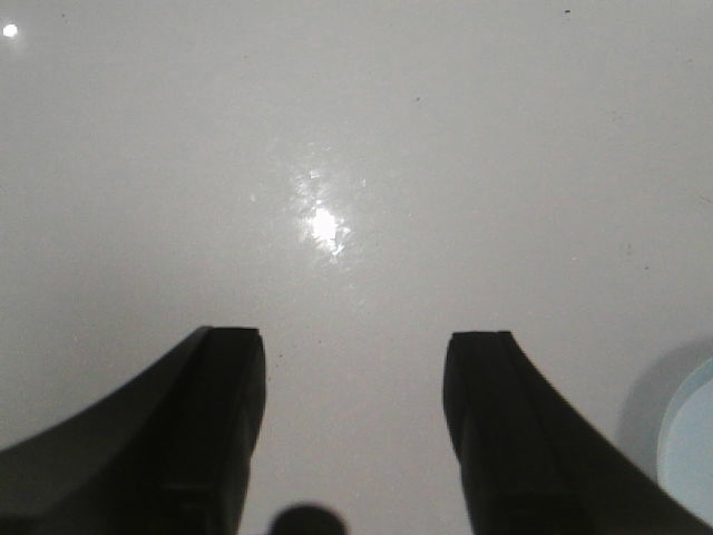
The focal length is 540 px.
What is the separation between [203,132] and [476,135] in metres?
0.245

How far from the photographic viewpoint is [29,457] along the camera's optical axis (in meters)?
0.071

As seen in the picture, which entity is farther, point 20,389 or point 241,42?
point 241,42

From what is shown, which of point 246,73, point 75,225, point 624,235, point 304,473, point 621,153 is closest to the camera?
point 304,473

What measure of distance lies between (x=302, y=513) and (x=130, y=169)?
323 millimetres

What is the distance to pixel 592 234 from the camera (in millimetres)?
420

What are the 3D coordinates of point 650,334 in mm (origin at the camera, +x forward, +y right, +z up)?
(385, 205, -64)

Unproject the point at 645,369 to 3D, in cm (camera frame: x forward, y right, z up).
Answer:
(37.6, 19.7, -8.6)

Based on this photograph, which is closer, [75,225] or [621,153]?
[621,153]

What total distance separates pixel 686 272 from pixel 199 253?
14.68 inches

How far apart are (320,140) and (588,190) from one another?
0.227 meters

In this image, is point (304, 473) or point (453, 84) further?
point (453, 84)

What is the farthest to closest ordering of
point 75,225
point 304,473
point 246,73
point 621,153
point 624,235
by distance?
1. point 246,73
2. point 75,225
3. point 621,153
4. point 624,235
5. point 304,473

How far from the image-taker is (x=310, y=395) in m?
0.394

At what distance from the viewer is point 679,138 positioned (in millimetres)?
445

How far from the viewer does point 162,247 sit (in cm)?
45.7

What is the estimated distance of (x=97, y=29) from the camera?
57.0 cm

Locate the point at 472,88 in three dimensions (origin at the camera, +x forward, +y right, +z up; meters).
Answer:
(0.488, 0.103, 0.137)

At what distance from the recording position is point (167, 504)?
0.254ft

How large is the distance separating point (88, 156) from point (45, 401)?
21.8cm

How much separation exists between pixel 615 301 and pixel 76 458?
0.396 meters

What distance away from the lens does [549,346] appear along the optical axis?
0.390m

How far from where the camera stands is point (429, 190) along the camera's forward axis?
0.452 meters
